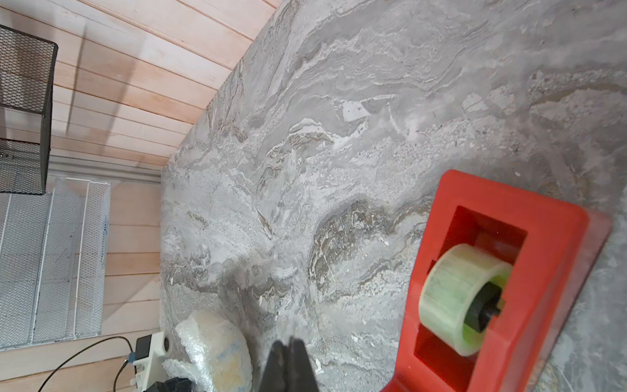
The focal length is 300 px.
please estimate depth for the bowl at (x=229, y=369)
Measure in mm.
343 millimetres
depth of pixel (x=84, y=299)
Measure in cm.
63.6 centimetres
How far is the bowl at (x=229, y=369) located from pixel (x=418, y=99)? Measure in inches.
13.2 inches
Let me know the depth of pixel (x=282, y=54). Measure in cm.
40.4 centimetres
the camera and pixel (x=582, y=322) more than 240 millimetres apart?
no
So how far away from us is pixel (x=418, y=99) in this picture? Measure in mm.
247 millimetres
